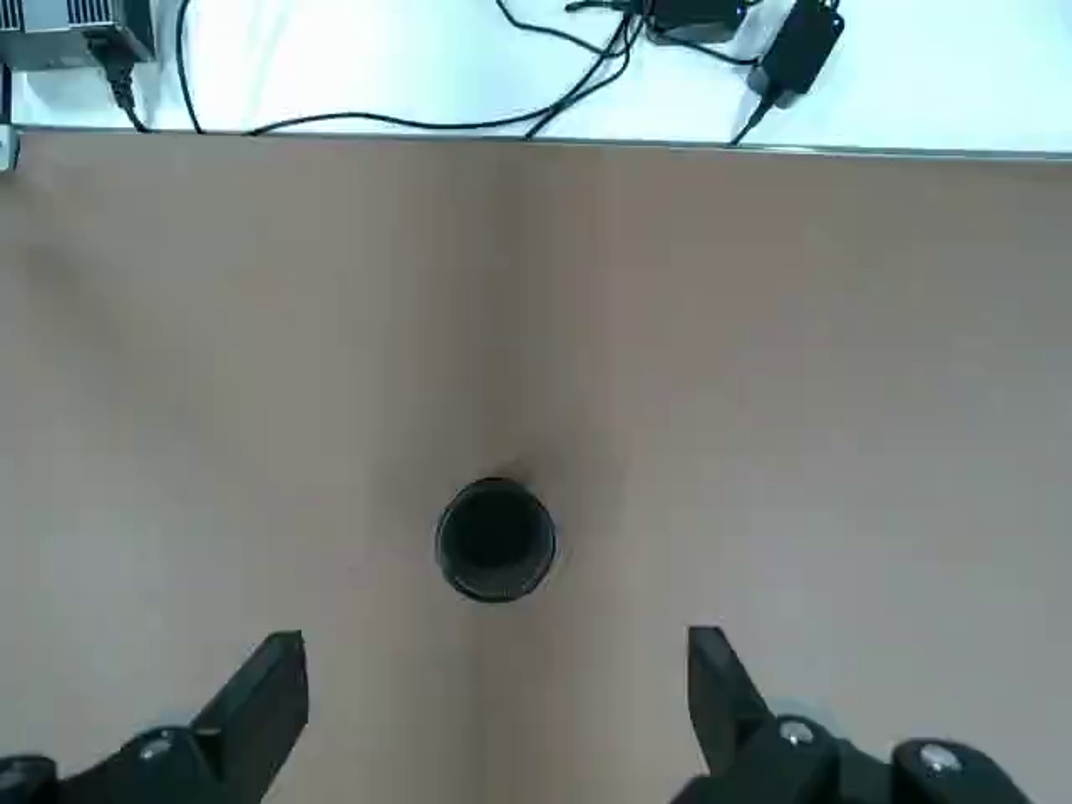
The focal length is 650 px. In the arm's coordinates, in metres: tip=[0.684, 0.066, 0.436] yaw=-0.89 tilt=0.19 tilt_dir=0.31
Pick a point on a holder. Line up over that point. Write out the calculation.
Holder: pixel (496, 536)
Going straight down, the gripper lands at: (498, 498)
Gap right in the image ~ -0.002 m
Gap up in the image ~ -0.034 m
Image right, in the arm's axes = (cos(yaw), sin(yaw)) = (cos(-0.89), sin(-0.89)) = (0.629, -0.777)
Image up, in the arm's axes = (-sin(yaw), cos(yaw)) = (0.777, 0.629)
Move = gap right * image right + gap up * image up = -0.002 * (0.629, -0.777) + (-0.034) * (0.777, 0.629) = (-0.028, -0.020) m
New position = tip + move = (0.684, 0.066) + (-0.028, -0.020) = (0.656, 0.046) m
Distance to move = sqrt((-0.028)**2 + (-0.020)**2) = 0.034 m
Lined up before the move (within 0.02 m)? 0.034 >= 0.02, so no
